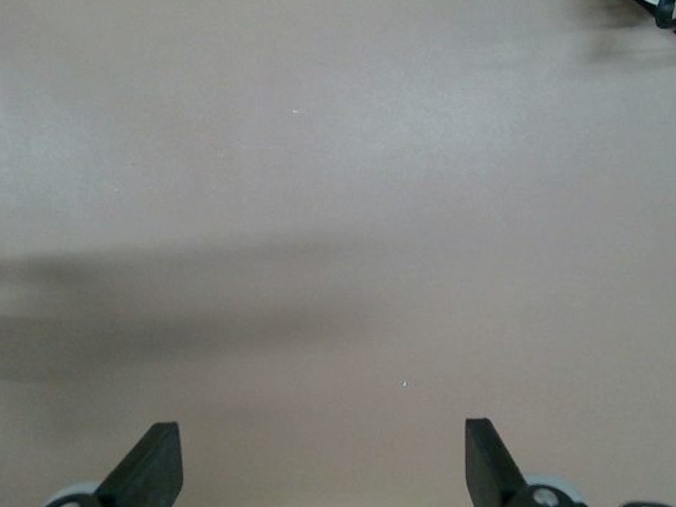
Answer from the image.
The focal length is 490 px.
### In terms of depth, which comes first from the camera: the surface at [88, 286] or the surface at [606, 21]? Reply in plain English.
It looks like the surface at [606, 21] is nearer.

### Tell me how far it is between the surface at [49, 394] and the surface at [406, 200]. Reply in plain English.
Somewhere around 551 mm.

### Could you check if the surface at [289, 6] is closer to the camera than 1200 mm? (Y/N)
Y

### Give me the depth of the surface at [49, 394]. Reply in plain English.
It's roughly 675 mm from the lens.

